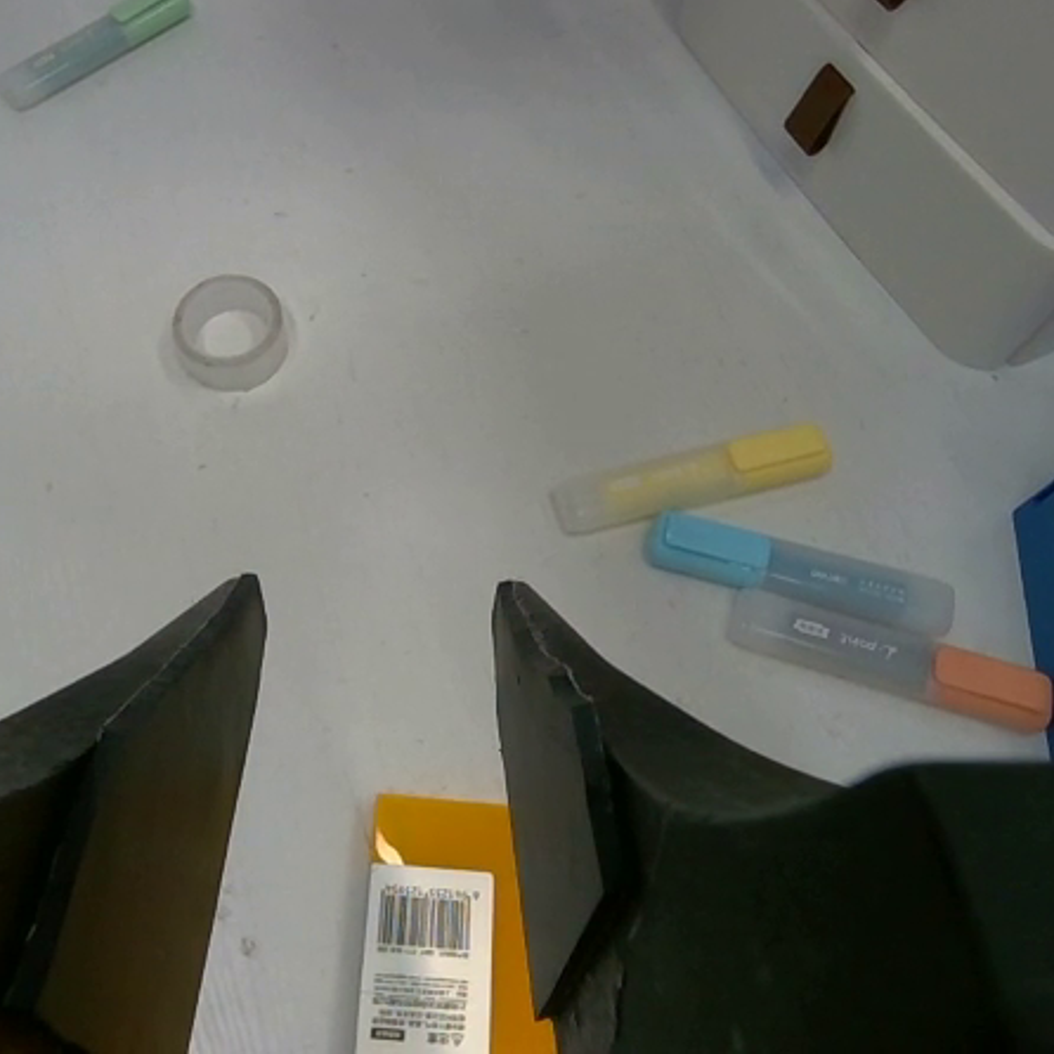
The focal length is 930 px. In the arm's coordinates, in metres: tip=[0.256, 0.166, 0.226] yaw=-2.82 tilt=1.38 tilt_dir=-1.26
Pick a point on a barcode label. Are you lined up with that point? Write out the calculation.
Barcode label: pixel (412, 918)
Where the gripper would land, going straight down: (389, 819)
Gap right in the image: about 0.008 m
Gap up in the image: about -0.032 m
Image right, in the arm's axes = (cos(yaw), sin(yaw)) = (cos(-2.82), sin(-2.82)) = (-0.949, -0.316)
Image up, in the arm's axes = (-sin(yaw), cos(yaw)) = (0.316, -0.949)
Move = gap right * image right + gap up * image up = 0.008 * (-0.949, -0.316) + (-0.032) * (0.316, -0.949) = (-0.018, 0.028) m
Goal = tip + move = (0.256, 0.166) + (-0.018, 0.028) = (0.238, 0.194) m
Length of the move = sqrt((-0.018)^2 + 0.028^2) = 0.033 m
Lined up (within 0.02 m)? 0.033 >= 0.02, so no
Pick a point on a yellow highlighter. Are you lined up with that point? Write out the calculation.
Yellow highlighter: pixel (764, 462)
Where the gripper would land, going straight down: (389, 819)
Gap right in the image: about 0.152 m
Gap up in the image: about 0.139 m
Image right, in the arm's axes = (cos(yaw), sin(yaw)) = (cos(-2.82), sin(-2.82)) = (-0.949, -0.316)
Image up, in the arm's axes = (-sin(yaw), cos(yaw)) = (0.316, -0.949)
Move = gap right * image right + gap up * image up = 0.152 * (-0.949, -0.316) + 0.139 * (0.316, -0.949) = (-0.100, -0.180) m
Goal = tip + move = (0.256, 0.166) + (-0.100, -0.180) = (0.156, -0.014) m
Length of the move = sqrt((-0.100)^2 + (-0.180)^2) = 0.206 m
Lined up (within 0.02 m)? 0.206 >= 0.02, so no
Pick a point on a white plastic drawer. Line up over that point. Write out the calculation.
White plastic drawer: pixel (979, 275)
Where the gripper would land, going straight down: (389, 819)
Gap right in the image: about 0.246 m
Gap up in the image: about 0.213 m
Image right, in the arm's axes = (cos(yaw), sin(yaw)) = (cos(-2.82), sin(-2.82)) = (-0.949, -0.316)
Image up, in the arm's axes = (-sin(yaw), cos(yaw)) = (0.316, -0.949)
Move = gap right * image right + gap up * image up = 0.246 * (-0.949, -0.316) + 0.213 * (0.316, -0.949) = (-0.166, -0.280) m
Goal = tip + move = (0.256, 0.166) + (-0.166, -0.280) = (0.090, -0.114) m
Length of the move = sqrt((-0.166)^2 + (-0.280)^2) = 0.326 m
Lined up to begin with (within 0.02 m)? 0.326 >= 0.02, so no
